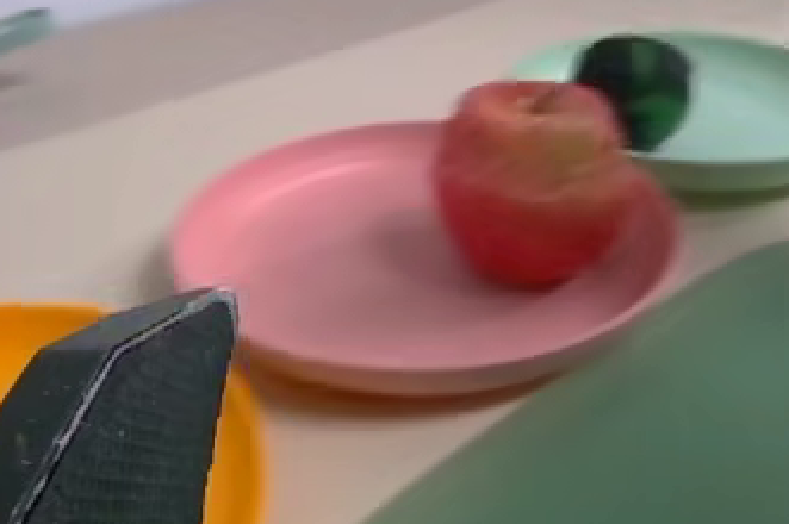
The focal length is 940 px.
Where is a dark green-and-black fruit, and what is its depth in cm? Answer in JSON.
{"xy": [635, 86], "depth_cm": 44.0}
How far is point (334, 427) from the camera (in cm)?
28.8
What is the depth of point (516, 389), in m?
0.304
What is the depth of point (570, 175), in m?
0.329
